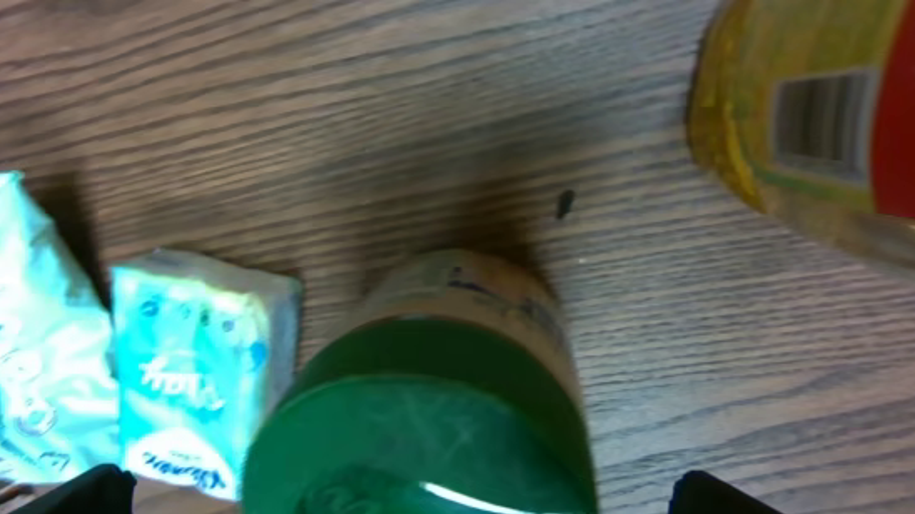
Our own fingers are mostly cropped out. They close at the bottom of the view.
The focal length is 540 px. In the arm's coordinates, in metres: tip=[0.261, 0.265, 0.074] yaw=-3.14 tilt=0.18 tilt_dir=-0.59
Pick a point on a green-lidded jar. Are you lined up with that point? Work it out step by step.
Green-lidded jar: at (421, 493)
Going straight down, the gripper lands at: (413, 496)
Offset right in the image ≈ 0.002 m
Offset up in the image ≈ 0.004 m
Image right, in the arm's axes = (cos(yaw), sin(yaw)) = (cos(-3.14), sin(-3.14)) = (-1.000, -0.002)
Image up, in the arm's axes = (-sin(yaw), cos(yaw)) = (0.002, -1.000)
Move = offset right * image right + offset up * image up = 0.002 * (-1.000, -0.002) + 0.004 * (0.002, -1.000) = (-0.002, -0.004) m
Goal = tip + move = (0.261, 0.265) + (-0.002, -0.004) = (0.259, 0.261) m
Length of the move = sqrt((-0.002)^2 + (-0.004)^2) = 0.004 m
Lined up (within 0.02 m)? 0.004 < 0.02, so yes
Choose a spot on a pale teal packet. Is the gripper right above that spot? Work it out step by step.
Pale teal packet: at (206, 311)
Going straight down, the gripper lands at: (413, 496)
Offset right in the image ≈ -0.069 m
Offset up in the image ≈ 0.009 m
Image right, in the arm's axes = (cos(yaw), sin(yaw)) = (cos(-3.14), sin(-3.14)) = (-1.000, -0.002)
Image up, in the arm's axes = (-sin(yaw), cos(yaw)) = (0.002, -1.000)
Move = offset right * image right + offset up * image up = -0.069 * (-1.000, -0.002) + 0.009 * (0.002, -1.000) = (0.069, -0.009) m
Goal = tip + move = (0.261, 0.265) + (0.069, -0.009) = (0.330, 0.256) m
Length of the move = sqrt(0.069^2 + (-0.009)^2) = 0.070 m
Lined up (within 0.02 m)? 0.070 >= 0.02, so no
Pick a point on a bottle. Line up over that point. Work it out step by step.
Bottle: at (822, 109)
Going straight down, the gripper lands at: (413, 496)
Offset right in the image ≈ 0.061 m
Offset up in the image ≈ 0.065 m
Image right, in the arm's axes = (cos(yaw), sin(yaw)) = (cos(-3.14), sin(-3.14)) = (-1.000, -0.002)
Image up, in the arm's axes = (-sin(yaw), cos(yaw)) = (0.002, -1.000)
Move = offset right * image right + offset up * image up = 0.061 * (-1.000, -0.002) + 0.065 * (0.002, -1.000) = (-0.061, -0.065) m
Goal = tip + move = (0.261, 0.265) + (-0.061, -0.065) = (0.200, 0.200) m
Length of the move = sqrt((-0.061)^2 + (-0.065)^2) = 0.089 m
Already lined up (within 0.02 m)? 0.089 >= 0.02, so no
